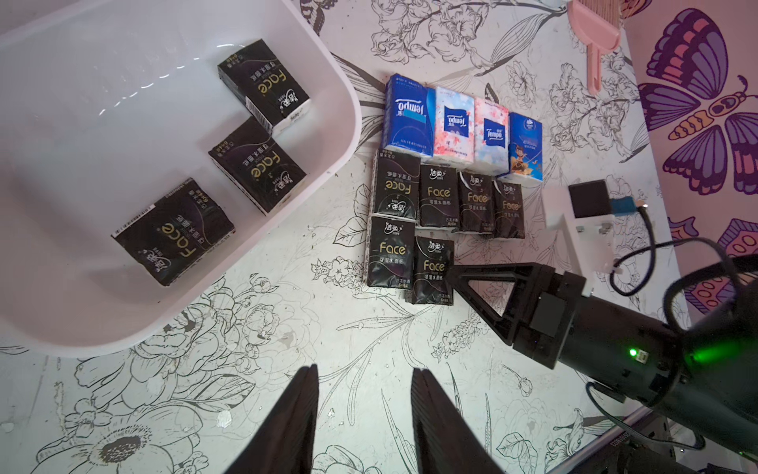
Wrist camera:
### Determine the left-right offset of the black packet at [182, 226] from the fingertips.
Left by 5.3 inches.

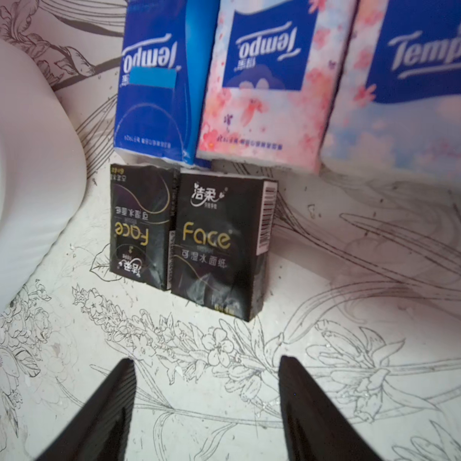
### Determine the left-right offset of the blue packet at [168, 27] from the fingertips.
Left by 0.7 inches.

